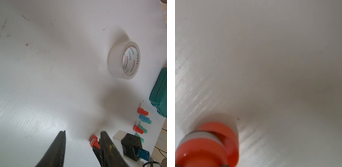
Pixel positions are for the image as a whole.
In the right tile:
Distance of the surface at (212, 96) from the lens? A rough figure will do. About 11 centimetres
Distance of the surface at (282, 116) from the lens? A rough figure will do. About 12 centimetres
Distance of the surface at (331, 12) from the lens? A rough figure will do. About 10 centimetres
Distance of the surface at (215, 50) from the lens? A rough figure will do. About 10 centimetres
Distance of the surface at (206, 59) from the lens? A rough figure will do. About 10 centimetres
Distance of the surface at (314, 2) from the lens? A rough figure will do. About 10 centimetres
